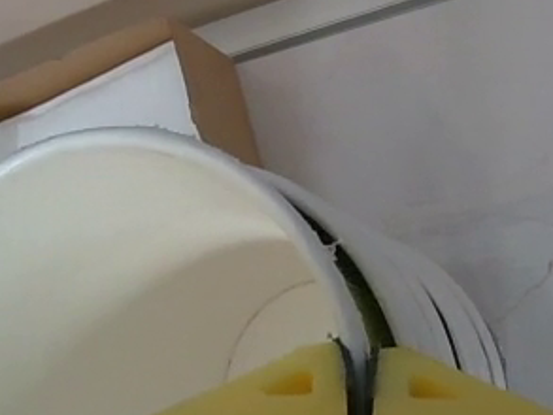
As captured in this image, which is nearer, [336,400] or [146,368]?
[336,400]

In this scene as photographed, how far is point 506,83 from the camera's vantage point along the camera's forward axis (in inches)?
11.58

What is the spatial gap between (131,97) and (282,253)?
17.6 centimetres

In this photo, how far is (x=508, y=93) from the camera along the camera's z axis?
0.293 metres

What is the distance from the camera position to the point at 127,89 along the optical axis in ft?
1.017

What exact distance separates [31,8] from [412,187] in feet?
0.612

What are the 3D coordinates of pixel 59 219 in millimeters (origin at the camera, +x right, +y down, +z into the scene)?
(-35, 2, 127)

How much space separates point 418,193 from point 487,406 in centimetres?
23.3

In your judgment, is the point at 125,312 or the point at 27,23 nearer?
the point at 125,312

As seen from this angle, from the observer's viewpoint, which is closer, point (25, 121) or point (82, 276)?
point (82, 276)

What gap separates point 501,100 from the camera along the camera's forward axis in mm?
294

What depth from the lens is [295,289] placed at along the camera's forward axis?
0.544ft

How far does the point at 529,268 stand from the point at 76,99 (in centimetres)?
20.0

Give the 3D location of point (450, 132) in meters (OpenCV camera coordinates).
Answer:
(0.072, -0.031, 0.301)

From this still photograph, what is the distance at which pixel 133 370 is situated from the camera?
0.519 feet

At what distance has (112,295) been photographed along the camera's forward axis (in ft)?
0.483

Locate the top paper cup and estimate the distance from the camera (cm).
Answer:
[74,289], 14.1 cm

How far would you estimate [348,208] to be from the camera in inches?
12.39
